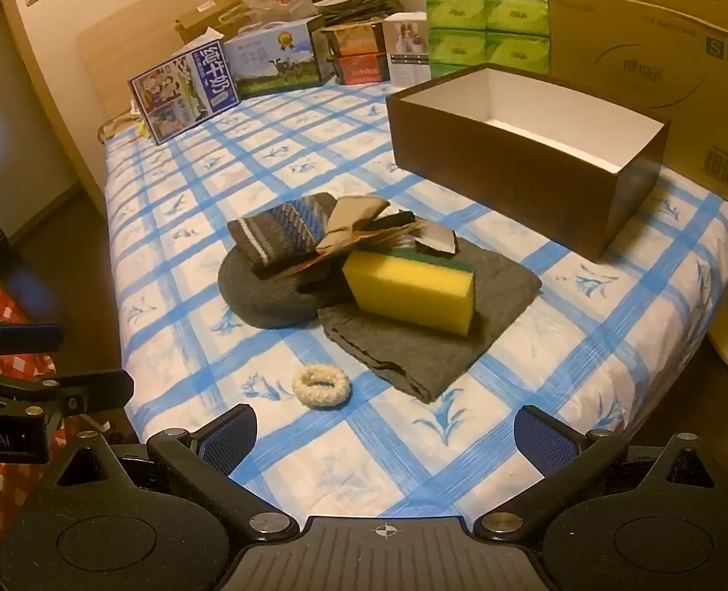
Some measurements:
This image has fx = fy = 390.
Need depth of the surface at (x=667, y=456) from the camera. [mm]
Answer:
61 millimeters or so.
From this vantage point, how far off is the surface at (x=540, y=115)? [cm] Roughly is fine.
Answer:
I'd estimate 58 centimeters.
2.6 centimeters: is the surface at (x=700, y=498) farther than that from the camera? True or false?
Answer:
True
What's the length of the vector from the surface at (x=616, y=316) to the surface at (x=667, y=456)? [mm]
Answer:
It comes to 339 millimeters.
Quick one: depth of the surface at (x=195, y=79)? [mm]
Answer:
Depth: 937 millimeters.
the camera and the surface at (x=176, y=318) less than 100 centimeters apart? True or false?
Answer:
True
